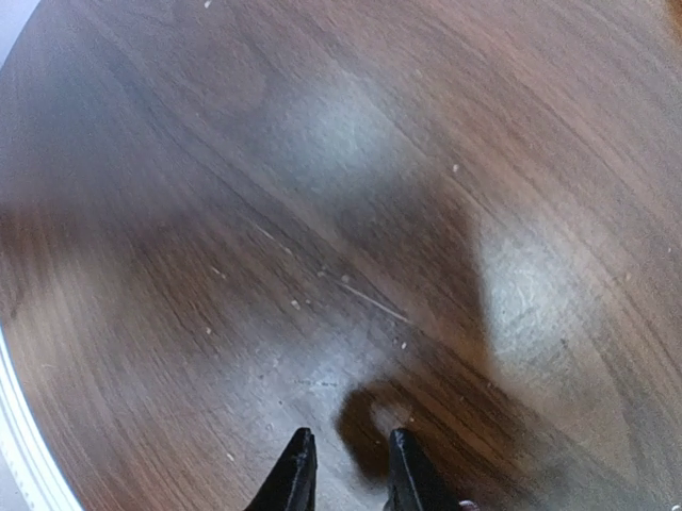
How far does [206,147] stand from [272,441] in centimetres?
11.0

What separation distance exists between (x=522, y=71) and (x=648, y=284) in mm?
73

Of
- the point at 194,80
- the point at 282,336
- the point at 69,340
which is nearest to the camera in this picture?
the point at 282,336

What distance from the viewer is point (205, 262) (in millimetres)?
123

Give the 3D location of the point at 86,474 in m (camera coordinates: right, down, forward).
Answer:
(-0.157, 0.134, 0.151)

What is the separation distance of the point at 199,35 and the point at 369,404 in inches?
6.52

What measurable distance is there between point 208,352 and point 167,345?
22 mm

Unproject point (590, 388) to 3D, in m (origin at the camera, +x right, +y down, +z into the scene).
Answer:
(0.069, 0.038, 0.081)

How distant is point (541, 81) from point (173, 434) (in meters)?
0.187

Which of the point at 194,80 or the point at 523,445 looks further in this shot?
the point at 194,80

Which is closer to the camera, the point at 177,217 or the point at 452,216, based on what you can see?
the point at 452,216

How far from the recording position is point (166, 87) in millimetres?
139

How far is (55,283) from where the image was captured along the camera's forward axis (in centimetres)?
16.1

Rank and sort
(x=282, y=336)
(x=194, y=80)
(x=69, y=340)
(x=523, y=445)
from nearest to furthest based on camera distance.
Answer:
1. (x=523, y=445)
2. (x=282, y=336)
3. (x=194, y=80)
4. (x=69, y=340)

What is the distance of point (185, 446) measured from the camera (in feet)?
0.405

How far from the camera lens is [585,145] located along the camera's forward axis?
0.280ft

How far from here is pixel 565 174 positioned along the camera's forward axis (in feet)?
0.287

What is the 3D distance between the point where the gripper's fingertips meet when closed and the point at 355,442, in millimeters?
11

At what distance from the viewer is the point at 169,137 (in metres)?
0.134

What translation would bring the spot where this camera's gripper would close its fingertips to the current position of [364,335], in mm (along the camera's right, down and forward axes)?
(4, -31, 11)

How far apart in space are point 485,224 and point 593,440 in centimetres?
7.3

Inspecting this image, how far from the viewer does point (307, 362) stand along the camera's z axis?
0.108 metres

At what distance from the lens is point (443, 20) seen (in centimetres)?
10.0

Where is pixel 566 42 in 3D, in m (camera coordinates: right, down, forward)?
(0.071, -0.068, 0.087)

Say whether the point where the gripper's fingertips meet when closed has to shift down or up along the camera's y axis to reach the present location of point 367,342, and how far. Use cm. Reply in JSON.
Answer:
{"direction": "up", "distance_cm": 2.9}

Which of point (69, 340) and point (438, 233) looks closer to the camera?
point (438, 233)

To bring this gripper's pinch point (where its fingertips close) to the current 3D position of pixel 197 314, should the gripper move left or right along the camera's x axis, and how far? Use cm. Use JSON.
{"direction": "left", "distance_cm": 5.6}
